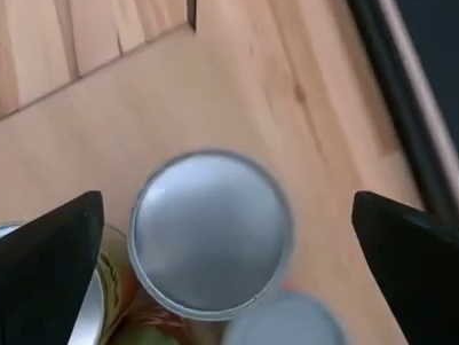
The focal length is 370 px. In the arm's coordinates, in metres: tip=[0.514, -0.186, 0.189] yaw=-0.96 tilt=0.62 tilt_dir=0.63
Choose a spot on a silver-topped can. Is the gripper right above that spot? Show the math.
Silver-topped can: at (211, 233)
Where the gripper would land: (225, 216)
Error right in the picture: about -0.006 m
Error up in the picture: about -0.007 m
Picture right, in the arm's axes = (cos(yaw), sin(yaw)) = (cos(-0.96), sin(-0.96)) = (0.574, -0.819)
Picture up, in the arm's axes = (-sin(yaw), cos(yaw)) = (0.819, 0.574)
Move = error right * picture right + error up * picture up = -0.006 * (0.574, -0.819) + (-0.007) * (0.819, 0.574) = (-0.009, 0.001) m
New position = tip + move = (0.514, -0.186) + (-0.009, 0.001) = (0.505, -0.185) m
Distance to move = sqrt((-0.009)^2 + 0.001^2) = 0.009 m
Lined up (within 0.02 m)? 0.009 < 0.02, so yes
